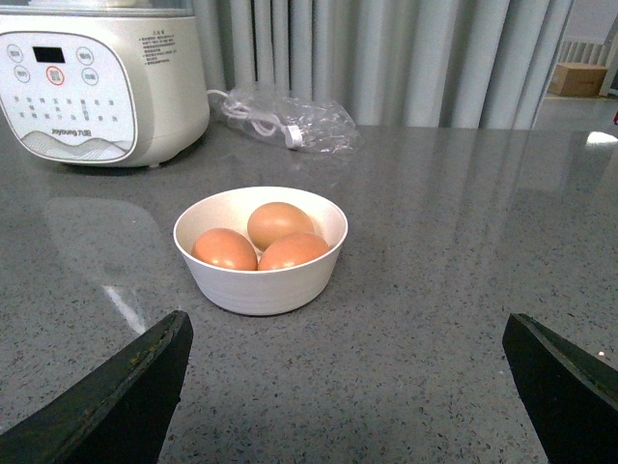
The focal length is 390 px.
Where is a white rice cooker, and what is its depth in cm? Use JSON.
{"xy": [103, 86], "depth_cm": 38.4}
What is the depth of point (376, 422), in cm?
18.9
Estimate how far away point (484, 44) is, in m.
0.606
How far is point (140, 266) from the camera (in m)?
0.299
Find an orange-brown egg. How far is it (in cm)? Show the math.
Pixel: (219, 246)
Edges: (196, 241), (256, 256)
Size in pixels = √((256 - 196)² + (256 - 241)²) = 62 px
Actual size ≈ 4.2 cm
Distance = focal length · actual size / size in pixels = 390 · 4.2 / 62 = 26.4 cm
